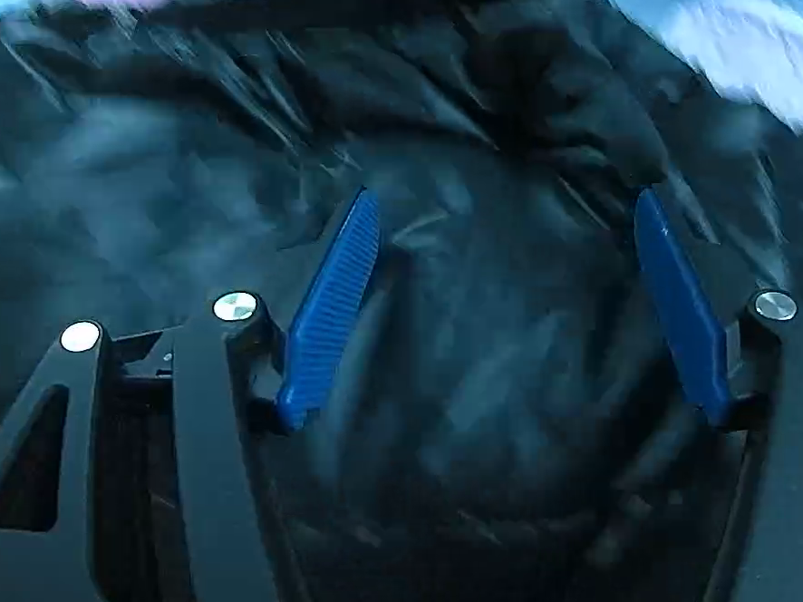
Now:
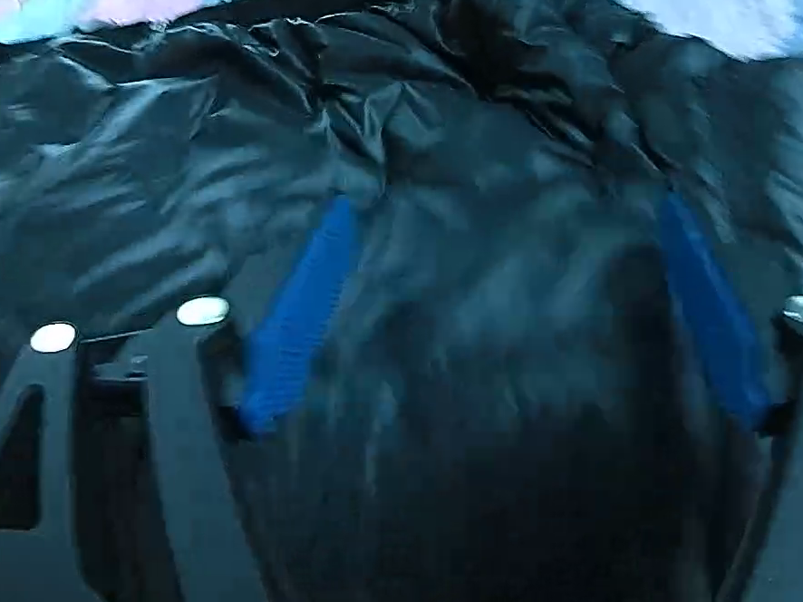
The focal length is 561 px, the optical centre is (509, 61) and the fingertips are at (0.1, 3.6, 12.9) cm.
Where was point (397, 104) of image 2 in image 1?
[405, 165]
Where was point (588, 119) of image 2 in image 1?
[626, 182]
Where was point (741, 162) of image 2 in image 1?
out of view
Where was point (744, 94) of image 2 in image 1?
out of view
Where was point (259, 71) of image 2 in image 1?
[243, 118]
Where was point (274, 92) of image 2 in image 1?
[258, 147]
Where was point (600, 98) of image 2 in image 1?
[641, 157]
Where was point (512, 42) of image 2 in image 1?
[547, 89]
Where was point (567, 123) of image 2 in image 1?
[604, 189]
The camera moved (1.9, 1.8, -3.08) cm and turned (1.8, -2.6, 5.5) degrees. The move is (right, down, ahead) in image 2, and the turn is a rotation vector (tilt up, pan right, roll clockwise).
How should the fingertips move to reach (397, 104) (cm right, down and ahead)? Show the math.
Same point in image 1: (405, 165)
Lens distortion: small
Without the rotation = (405, 165) rotated by (-1.8, 2.6, -5.5) degrees = (442, 191)
Shift in y = 191 - 104 = 87 px
Pixels from centre = 191 - 61 = 130 px
Depth = (focal length * move down - pixels from centre * move ahead) / shift = (561 * 1.8 - 130 * (-3.08)) / 87 = (1009.8 - (-400.4)) / 87 = 1410.2 / 87 = 16.2 cm
Right of the camera = (x - centre x) * depth / focal length = (397 - 509) * 16.2 / 561 = -3.2 cm
Down from the camera = (y - centre y) * depth / focal length = (104 - 61) * 16.2 / 561 = 1.2 cm
Offset = (right, down, depth) - fingertips = (-3.2, 1.2, 16.2) - (0.1, 3.6, 12.9) = (-3.3, -2.4, 3.3) cm
Is that point where the fingertips would close? no
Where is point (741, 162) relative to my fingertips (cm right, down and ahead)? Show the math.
Same point in image 1: out of view, so can't triangulate
Depth by eye ~ 13.8 cm
Right of the camera ~ 6.1 cm
Down from the camera ~ 2.7 cm
Offset = (right, down, depth) - fingertips = (6.1, 2.7, 13.8) - (0.1, 3.6, 12.9) = (6.0, -0.9, 0.9) cm
Is that point where the fingertips would close? no
